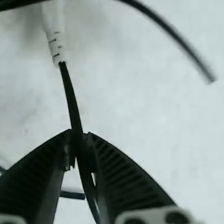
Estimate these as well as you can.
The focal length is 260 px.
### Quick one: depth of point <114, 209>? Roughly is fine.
8 centimeters

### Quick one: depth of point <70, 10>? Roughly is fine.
14 centimeters

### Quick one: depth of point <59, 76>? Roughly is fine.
15 centimeters

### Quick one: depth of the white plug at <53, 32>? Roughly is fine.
14 centimeters

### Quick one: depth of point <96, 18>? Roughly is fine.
14 centimeters

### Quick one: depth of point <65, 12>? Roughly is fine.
14 centimeters

